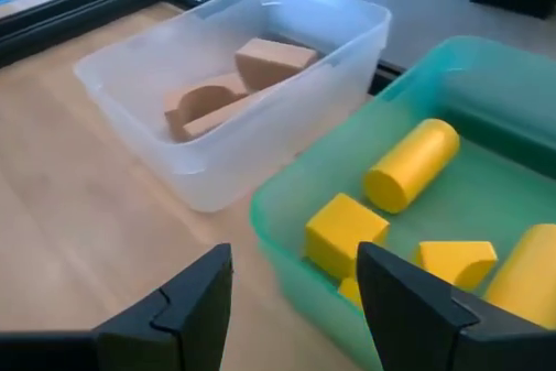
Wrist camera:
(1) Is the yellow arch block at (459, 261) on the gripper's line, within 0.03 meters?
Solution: Nope
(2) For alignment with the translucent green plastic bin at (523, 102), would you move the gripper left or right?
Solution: Right
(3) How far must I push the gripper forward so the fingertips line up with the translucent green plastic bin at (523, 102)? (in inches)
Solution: About 4.8 inches
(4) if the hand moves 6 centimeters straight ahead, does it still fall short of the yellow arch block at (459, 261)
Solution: Nope
